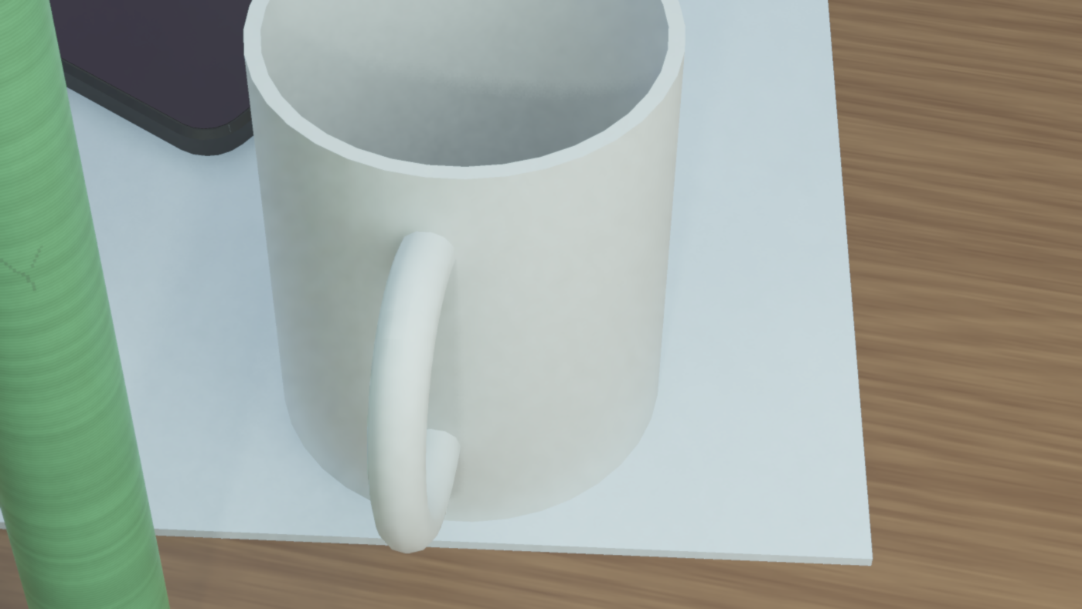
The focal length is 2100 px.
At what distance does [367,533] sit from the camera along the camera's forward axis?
1.368 ft

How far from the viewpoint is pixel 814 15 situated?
20.91 inches

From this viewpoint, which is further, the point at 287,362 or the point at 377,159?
the point at 287,362

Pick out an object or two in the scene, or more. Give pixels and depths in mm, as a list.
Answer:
- mug (469, 237): 361 mm

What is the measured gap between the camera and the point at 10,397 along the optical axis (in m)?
0.319

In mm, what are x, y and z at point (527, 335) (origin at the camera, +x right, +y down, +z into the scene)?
(-2, 6, 382)

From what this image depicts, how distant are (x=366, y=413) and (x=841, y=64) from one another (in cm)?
17.9

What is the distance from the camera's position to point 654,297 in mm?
407

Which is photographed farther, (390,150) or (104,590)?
(390,150)

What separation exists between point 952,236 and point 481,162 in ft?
0.365

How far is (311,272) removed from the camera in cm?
38.4

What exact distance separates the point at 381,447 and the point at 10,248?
79 mm

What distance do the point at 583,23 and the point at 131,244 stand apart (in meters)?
0.123

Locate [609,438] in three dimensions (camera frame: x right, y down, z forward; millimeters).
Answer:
(14, 27, 419)

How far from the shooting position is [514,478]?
16.18 inches

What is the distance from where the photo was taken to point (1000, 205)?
48.7 cm

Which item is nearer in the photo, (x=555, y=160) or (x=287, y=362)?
(x=555, y=160)

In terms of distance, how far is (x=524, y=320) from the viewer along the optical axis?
14.92 inches
